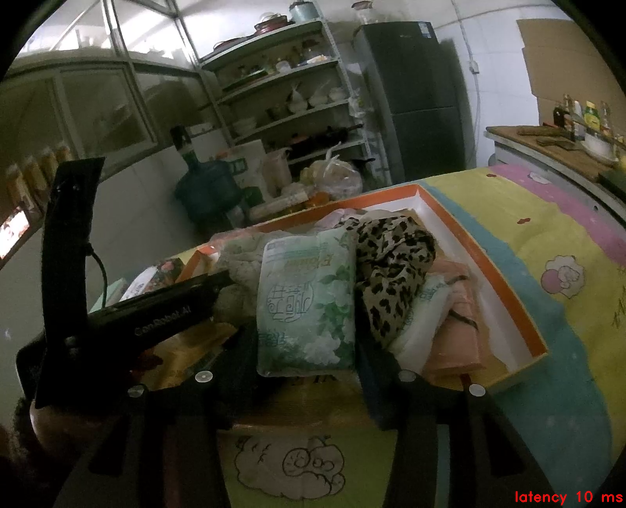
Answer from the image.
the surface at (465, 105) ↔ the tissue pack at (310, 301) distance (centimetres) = 212
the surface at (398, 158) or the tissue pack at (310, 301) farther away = surface at (398, 158)
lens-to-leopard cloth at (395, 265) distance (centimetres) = 12
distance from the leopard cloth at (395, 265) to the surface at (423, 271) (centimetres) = 2
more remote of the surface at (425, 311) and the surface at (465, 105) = surface at (465, 105)
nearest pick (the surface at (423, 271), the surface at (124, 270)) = surface at (423, 271)
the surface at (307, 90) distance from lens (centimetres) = 158
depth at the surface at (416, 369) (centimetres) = 10
